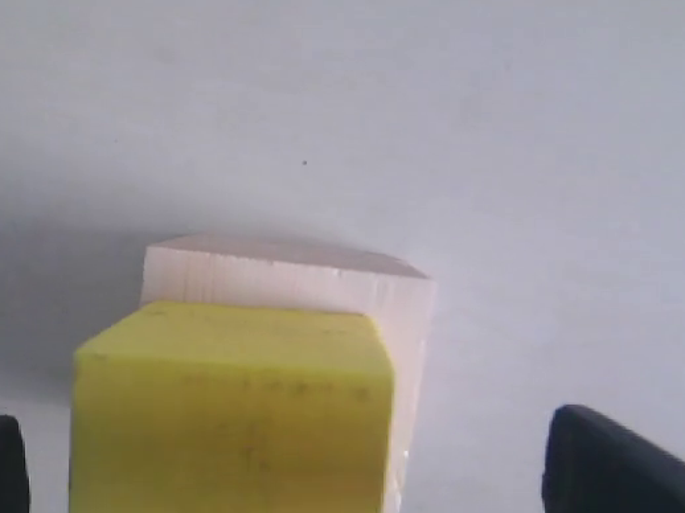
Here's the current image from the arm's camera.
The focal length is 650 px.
Question: What's the planar correction from the current tool axis to the yellow cube @ (232, 425)?
Answer: 1.0 cm left, 0.5 cm up

Question: So how far away from us is the yellow cube @ (232, 425) in this picture?
Answer: 12.3 cm

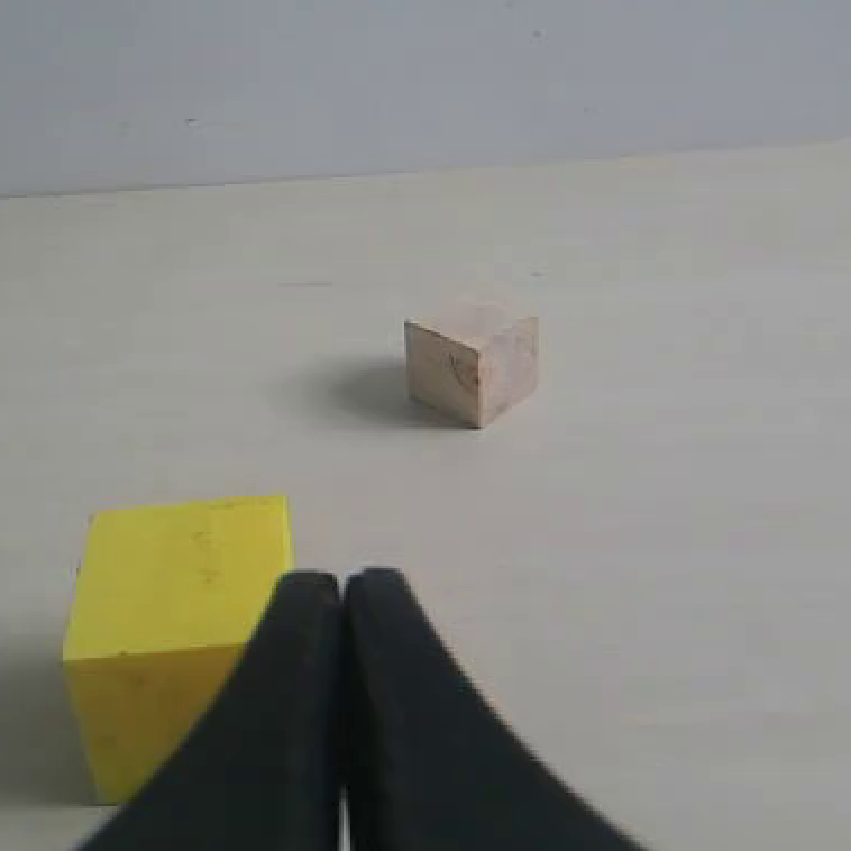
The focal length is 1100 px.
Question: So how far away from us is the smaller pale wood cube @ (470, 353) in this picture?
Answer: 43.8 cm

